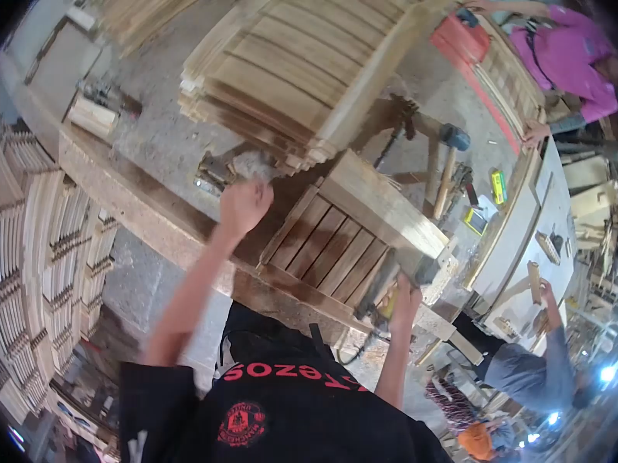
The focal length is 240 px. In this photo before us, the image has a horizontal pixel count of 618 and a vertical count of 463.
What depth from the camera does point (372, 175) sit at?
570mm

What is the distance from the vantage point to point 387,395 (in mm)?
369

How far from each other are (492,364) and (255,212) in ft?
4.488

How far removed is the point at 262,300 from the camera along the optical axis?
594mm

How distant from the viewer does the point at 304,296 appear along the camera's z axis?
635 millimetres

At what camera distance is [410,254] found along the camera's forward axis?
17.95 inches

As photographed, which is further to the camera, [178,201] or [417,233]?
[417,233]

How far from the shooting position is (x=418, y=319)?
2.323ft

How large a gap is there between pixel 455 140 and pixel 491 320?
0.817 meters

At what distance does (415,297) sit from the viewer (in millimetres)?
452

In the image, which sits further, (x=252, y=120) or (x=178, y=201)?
(x=178, y=201)

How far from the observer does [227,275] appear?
562mm

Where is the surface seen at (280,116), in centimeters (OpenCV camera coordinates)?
(-4.7, -18.9, 35.5)

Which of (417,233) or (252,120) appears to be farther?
(417,233)

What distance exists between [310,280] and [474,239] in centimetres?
64.1

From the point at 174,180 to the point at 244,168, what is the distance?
191 mm

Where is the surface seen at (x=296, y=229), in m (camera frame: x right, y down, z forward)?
(-0.032, -0.005, 0.589)

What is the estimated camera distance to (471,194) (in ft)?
1.971

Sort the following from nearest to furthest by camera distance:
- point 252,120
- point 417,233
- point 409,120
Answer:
point 252,120, point 409,120, point 417,233

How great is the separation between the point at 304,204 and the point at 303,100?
10.63 inches

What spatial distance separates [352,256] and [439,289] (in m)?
0.370

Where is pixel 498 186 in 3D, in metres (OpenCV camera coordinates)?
(0.720, -0.176, 0.686)

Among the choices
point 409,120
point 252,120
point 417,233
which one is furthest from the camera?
point 417,233
